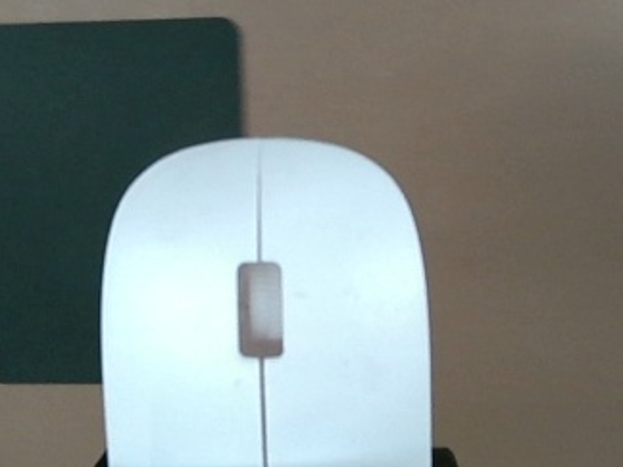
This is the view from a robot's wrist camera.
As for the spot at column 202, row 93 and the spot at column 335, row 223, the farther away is the spot at column 202, row 93.
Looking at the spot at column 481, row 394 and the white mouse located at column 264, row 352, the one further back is the spot at column 481, row 394.
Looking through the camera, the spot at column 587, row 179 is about 40 centimetres away.
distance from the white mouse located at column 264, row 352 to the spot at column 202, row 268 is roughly 2 centimetres
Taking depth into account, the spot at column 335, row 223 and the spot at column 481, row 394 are 34 centimetres apart.
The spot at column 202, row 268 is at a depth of 13 centimetres.
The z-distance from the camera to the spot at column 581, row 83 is 39 centimetres.
